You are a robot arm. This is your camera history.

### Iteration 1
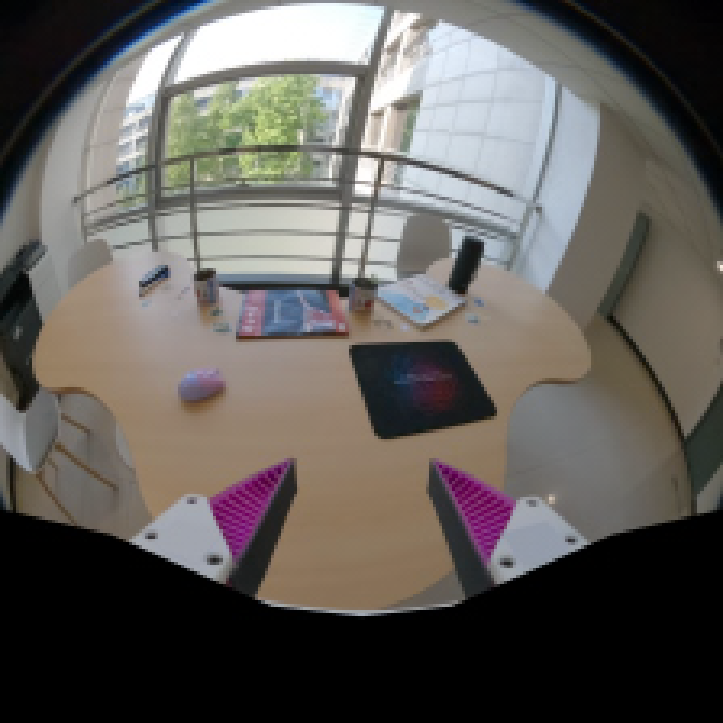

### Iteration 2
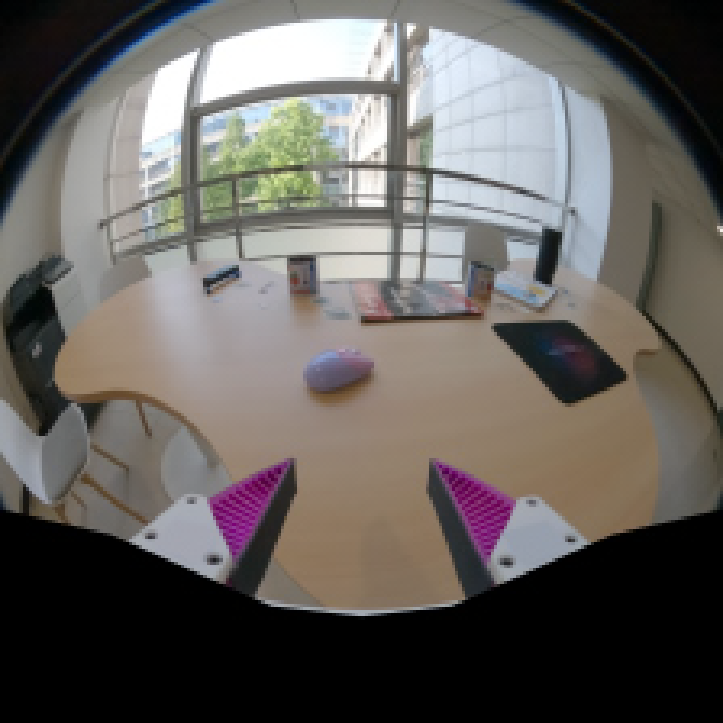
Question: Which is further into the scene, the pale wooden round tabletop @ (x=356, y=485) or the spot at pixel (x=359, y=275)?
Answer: That's the spot at pixel (x=359, y=275).

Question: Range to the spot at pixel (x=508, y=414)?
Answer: The spot at pixel (x=508, y=414) sits about 0.35 m away.

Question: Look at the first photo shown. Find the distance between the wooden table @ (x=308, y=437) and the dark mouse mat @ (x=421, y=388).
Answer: roughly 0.27 m

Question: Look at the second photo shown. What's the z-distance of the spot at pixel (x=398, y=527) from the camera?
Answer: 0.23 m from the camera.

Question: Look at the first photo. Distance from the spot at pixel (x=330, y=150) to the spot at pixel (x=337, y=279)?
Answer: About 1.03 m, straight-line.

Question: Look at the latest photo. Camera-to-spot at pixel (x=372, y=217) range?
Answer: It's 1.80 m away.

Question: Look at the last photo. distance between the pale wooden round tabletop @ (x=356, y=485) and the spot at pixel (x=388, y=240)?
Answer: About 1.92 m apart.

